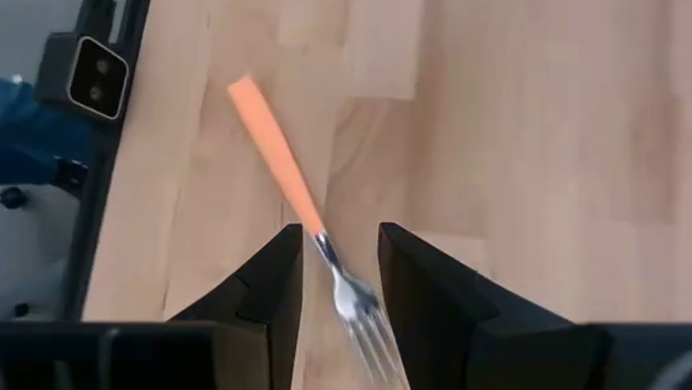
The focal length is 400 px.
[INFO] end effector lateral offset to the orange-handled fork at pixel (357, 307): right: 1.8 cm
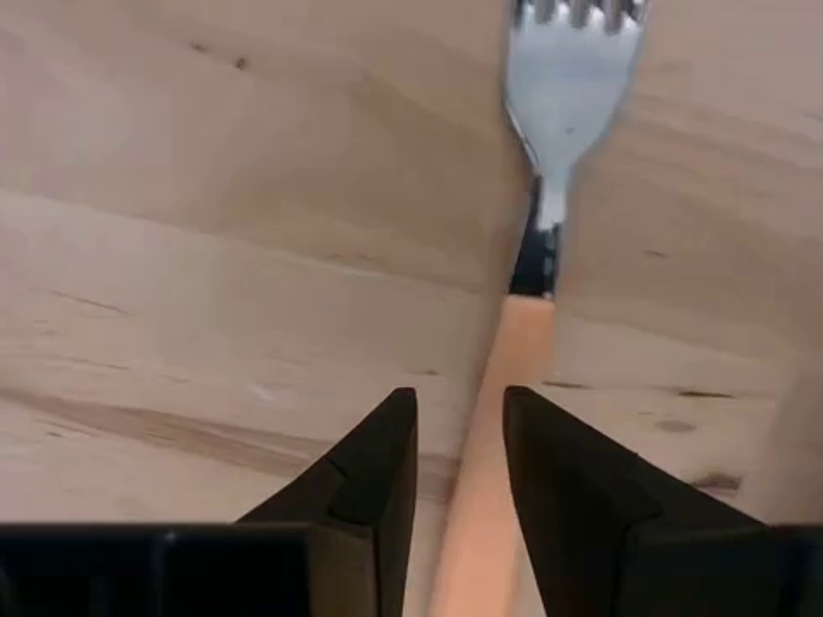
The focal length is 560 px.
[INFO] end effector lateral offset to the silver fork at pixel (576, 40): right: 2.0 cm
